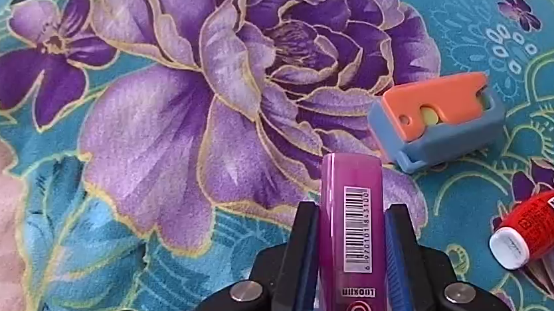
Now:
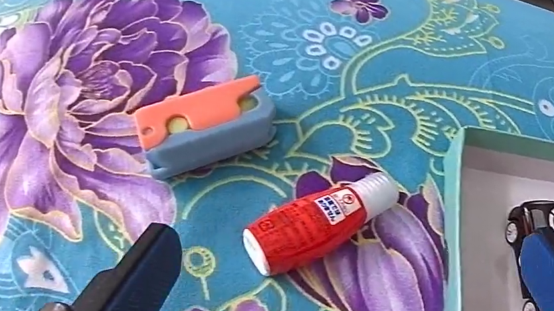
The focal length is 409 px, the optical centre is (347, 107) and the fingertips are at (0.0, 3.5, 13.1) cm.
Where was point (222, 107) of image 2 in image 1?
[466, 103]
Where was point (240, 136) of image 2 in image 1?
[483, 134]
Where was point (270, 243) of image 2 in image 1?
[532, 240]
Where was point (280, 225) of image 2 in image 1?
[534, 224]
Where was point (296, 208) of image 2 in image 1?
[538, 208]
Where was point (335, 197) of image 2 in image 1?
out of view
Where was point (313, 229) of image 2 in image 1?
[553, 227]
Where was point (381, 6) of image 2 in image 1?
[535, 17]
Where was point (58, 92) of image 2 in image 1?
[244, 49]
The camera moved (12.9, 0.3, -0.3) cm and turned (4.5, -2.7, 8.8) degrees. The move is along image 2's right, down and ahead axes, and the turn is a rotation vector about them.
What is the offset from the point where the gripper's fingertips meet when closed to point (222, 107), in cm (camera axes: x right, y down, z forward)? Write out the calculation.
Same point in image 1: (466, 103)
Lens distortion: small
Without the rotation = (466, 103) rotated by (-4.5, 2.7, -8.8) degrees = (488, 115)
Parallax in x = 488 − 222 = 266 px
Pixels from centre = 488 − 347 = 141 px
Depth = (focal length × move right − pixels from centre × move ahead) / parallax = (409 × 12.9 − 141 × (-0.3)) / 266 = (5276.1 − (-42.3)) / 266 = 5318.4 / 266 = 20.0 cm
Right of the camera ≈ -6.4 cm
Down from the camera ≈ 0.0 cm
Offset = (right, down, depth) − fingertips = (-6.4, 0.0, 20.0) − (0.0, 3.5, 13.1) = (-6.4, -3.5, 6.9) cm
Between the fingers? no
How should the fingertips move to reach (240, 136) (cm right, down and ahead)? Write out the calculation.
Same point in image 1: (483, 134)
Lens distortion: small
Without the rotation = (483, 134) rotated by (-4.5, 2.7, -8.8) degrees = (511, 144)
Parallax in x = 511 − 240 = 271 px
Pixels from centre = 511 − 347 = 164 px
Depth = (focal length × move right − pixels from centre × move ahead) / parallax = (409 × 12.9 − 164 × (-0.3)) / 271 = (5276.1 − (-49.2)) / 271 = 5325.3 / 271 = 19.7 cm
Right of the camera = (x − centre x) × depth / focal length = (240 − 347) × 19.7 / 409 = -5.2 cm
Down from the camera = (y − centre y) × depth / focal length = (136 − 107) × 19.7 / 409 = 1.4 cm
Offset = (right, down, depth) − fingertips = (-5.2, 1.4, 19.7) − (0.0, 3.5, 13.1) = (-5.2, -2.1, 6.6) cm
Between the fingers? no
